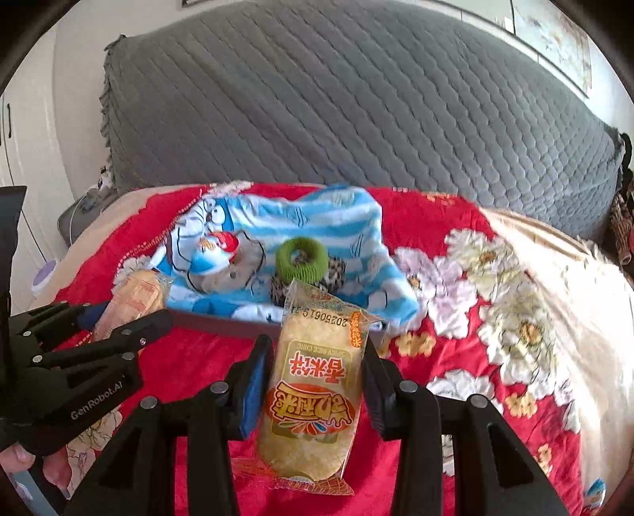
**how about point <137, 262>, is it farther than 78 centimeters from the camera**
No

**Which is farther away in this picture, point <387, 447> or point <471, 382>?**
point <471, 382>

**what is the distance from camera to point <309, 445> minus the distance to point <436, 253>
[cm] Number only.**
-26

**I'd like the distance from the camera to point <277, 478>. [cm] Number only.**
7

